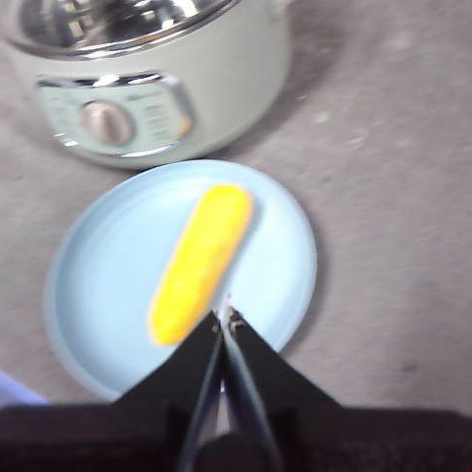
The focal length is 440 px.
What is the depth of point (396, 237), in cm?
33.9
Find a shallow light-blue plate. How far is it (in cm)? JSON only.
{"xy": [114, 253], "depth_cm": 36.8}
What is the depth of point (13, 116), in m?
0.49
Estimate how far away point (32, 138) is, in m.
0.47
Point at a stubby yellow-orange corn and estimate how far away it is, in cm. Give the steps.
Location: (217, 225)
Edge pixels: (158, 343), (236, 186)
Size in the image = sqrt((236 - 158)**2 + (343 - 186)**2) = 175 px
Real size ~ 13.3 cm
Depth = focal length * real size / size in the image = 440 * 13.3 / 175 = 33.4 cm
